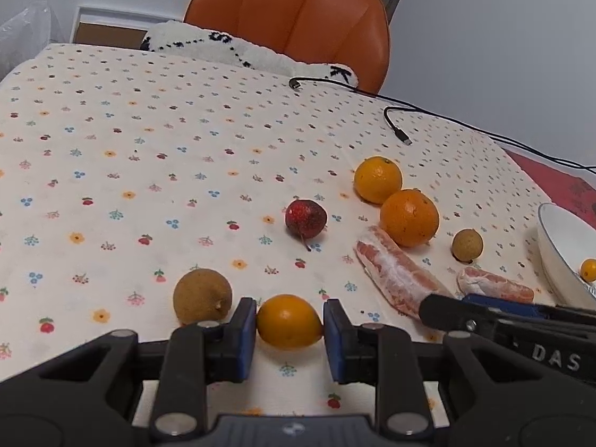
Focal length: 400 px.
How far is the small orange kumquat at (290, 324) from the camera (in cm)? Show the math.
Real size ≈ 2.2 cm
Opposite edges: (290, 294), (290, 349)
Apparent size = 349 - 294 = 55 px
Depth = focal length * real size / apparent size = 400 * 2.2 / 55 = 16.0 cm
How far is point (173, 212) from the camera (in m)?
0.23
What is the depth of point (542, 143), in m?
1.01
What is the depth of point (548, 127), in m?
0.99
